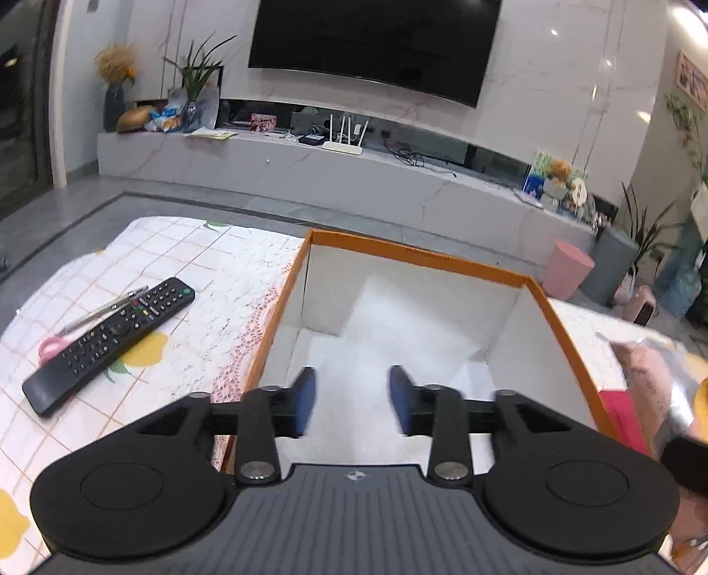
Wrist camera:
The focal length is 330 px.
range to pixel column 529, row 97: 1.36m.
pixel column 168, row 148 distance from lens: 1.51m.
nearest to cam (pixel column 138, row 158|pixel column 230, row 381): Pixel column 230, row 381.
pixel column 236, row 166 to pixel column 529, row 97 straight line: 1.61m.
pixel column 414, row 162 distance from viewpoint: 1.60m.
depth of pixel column 236, row 166: 1.56m.
distance camera to pixel column 497, row 127: 1.50m.
